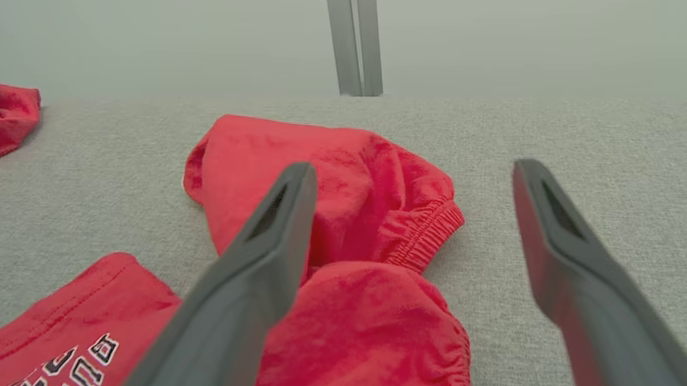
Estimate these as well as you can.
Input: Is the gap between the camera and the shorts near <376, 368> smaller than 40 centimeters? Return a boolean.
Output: true
